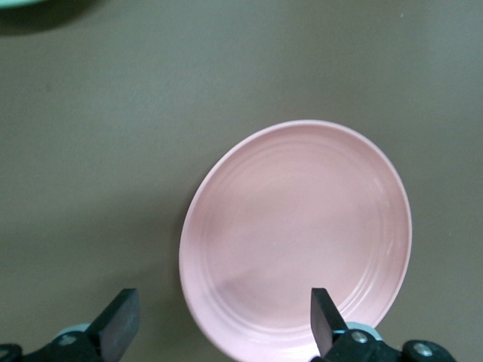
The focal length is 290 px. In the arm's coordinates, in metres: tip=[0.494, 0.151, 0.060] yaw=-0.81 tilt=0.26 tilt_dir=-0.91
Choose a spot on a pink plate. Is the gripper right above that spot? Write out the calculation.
Pink plate: pixel (300, 209)
Going straight down, the gripper lands at: (209, 256)
Error right in the picture ~ 0.079 m
Error up in the picture ~ 0.031 m
Picture right, in the arm's axes = (cos(yaw), sin(yaw)) = (cos(-0.81), sin(-0.81)) = (0.689, -0.724)
Picture up, in the arm's axes = (-sin(yaw), cos(yaw)) = (0.724, 0.689)
Move = error right * picture right + error up * picture up = 0.079 * (0.689, -0.724) + 0.031 * (0.724, 0.689) = (0.077, -0.036) m
Target = tip + move = (0.494, 0.151) + (0.077, -0.036) = (0.571, 0.115) m
Length of the move = sqrt(0.077**2 + (-0.036)**2) = 0.085 m
Lined up (within 0.02 m)? 0.085 >= 0.02, so no
